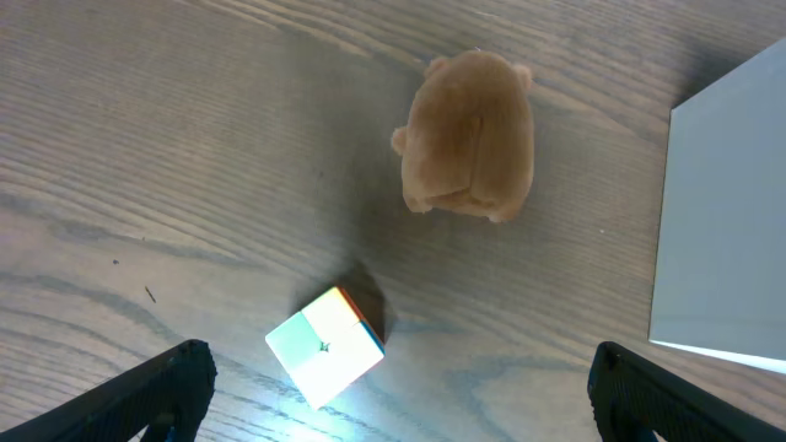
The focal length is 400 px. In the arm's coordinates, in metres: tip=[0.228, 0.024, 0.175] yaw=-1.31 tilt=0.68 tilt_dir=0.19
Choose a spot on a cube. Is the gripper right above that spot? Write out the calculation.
Cube: at (326, 348)
Where the gripper would land: (379, 328)
Gap right in the image ≈ -0.030 m
Gap up in the image ≈ -0.009 m
Image right, in the arm's axes = (cos(yaw), sin(yaw)) = (cos(-1.31), sin(-1.31)) = (0.258, -0.966)
Image up, in the arm's axes = (-sin(yaw), cos(yaw)) = (0.966, 0.258)
Move = gap right · image right + gap up · image up = -0.030 · (0.258, -0.966) + (-0.009) · (0.966, 0.258) = (-0.016, 0.027) m
New position = tip + move = (0.228, 0.024) + (-0.016, 0.027) = (0.212, 0.051) m
Length of the move = √((-0.016)² + 0.027²) = 0.031 m
Lined up (within 0.02 m)? 0.031 ≥ 0.02, so no
